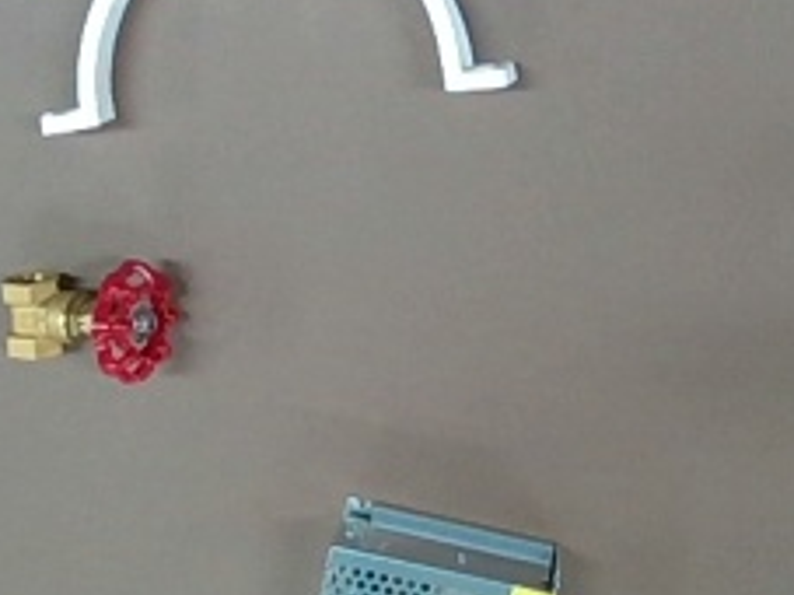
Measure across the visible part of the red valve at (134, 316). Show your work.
Actual size ≈ 5.1 cm
Edge pixels: (134, 260), (134, 383)
Size in the image = 383 − 260 = 123 px
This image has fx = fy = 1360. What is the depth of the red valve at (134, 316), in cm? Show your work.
Depth = focal length × actual size / size in the image = 1360 × 5.1 / 123 = 56.4 cm
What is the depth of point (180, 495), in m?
0.618
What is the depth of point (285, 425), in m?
0.608
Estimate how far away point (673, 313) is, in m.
0.585
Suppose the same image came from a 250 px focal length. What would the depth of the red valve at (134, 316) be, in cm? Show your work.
Depth = focal length × actual size / size in the image = 250 × 5.1 / 123 = 10.4 cm
